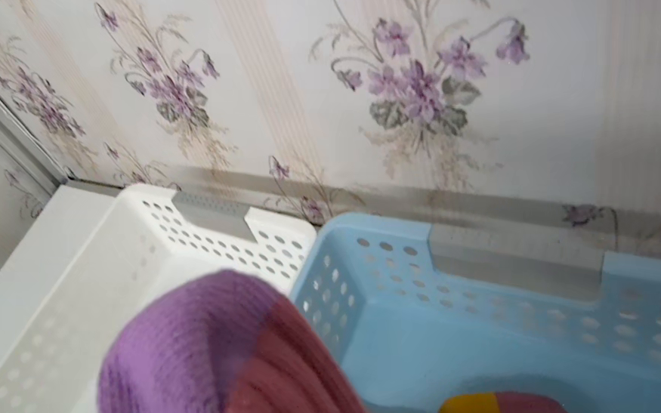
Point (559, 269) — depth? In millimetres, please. 287 millimeters
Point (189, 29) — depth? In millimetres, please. 365 millimeters
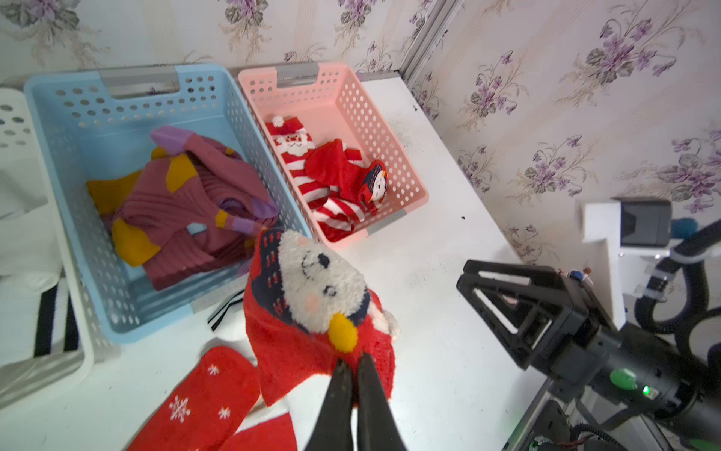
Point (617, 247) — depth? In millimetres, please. 181 millimeters
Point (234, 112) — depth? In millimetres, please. 399 millimeters
